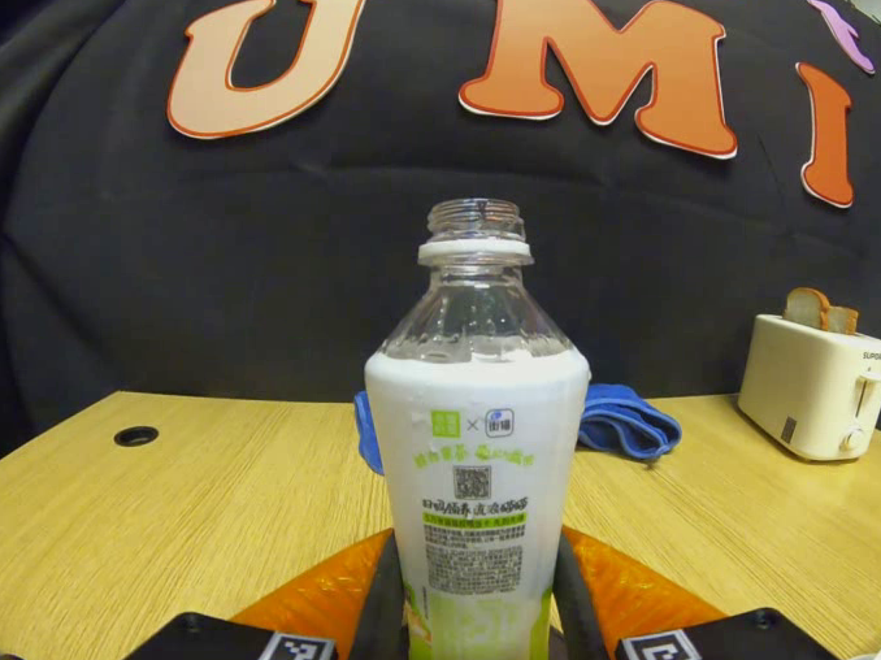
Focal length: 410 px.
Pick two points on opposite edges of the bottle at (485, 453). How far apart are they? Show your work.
Actual size ~ 4.6 cm
Edge pixels: (377, 437), (570, 466)
Size in the image = sqrt((570 - 377)**2 + (466 - 437)**2) = 195 px
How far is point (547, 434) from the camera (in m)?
0.088
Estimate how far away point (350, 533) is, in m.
0.244
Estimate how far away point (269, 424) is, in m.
0.396
